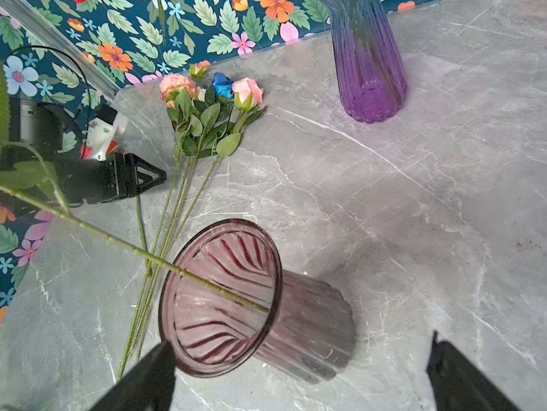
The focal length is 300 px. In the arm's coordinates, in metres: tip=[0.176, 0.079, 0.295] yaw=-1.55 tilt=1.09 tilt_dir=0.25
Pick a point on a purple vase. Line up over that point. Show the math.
Purple vase: pixel (372, 77)
Spot straight below the gripper: (406, 380)
Gap right in the picture: about 0.029 m, ignoring height (the point only appears left of the landing spot because of the viewpoint)
Gap up in the picture: about 0.333 m
Picture right, in the arm's axes = (cos(yaw), sin(yaw)) = (cos(-1.55), sin(-1.55)) = (0.021, -1.000)
Picture up, in the arm's axes = (-sin(yaw), cos(yaw)) = (1.000, 0.021)
Move = gap right * picture right + gap up * picture up = 0.029 * (0.021, -1.000) + 0.333 * (1.000, 0.021) = (0.334, -0.022) m
Target = tip + move = (0.176, 0.079) + (0.334, -0.022) = (0.510, 0.057) m
Distance to move = sqrt(0.334^2 + (-0.022)^2) = 0.335 m
Lined up before moving (within 0.02 m)? 0.335 >= 0.02, so no
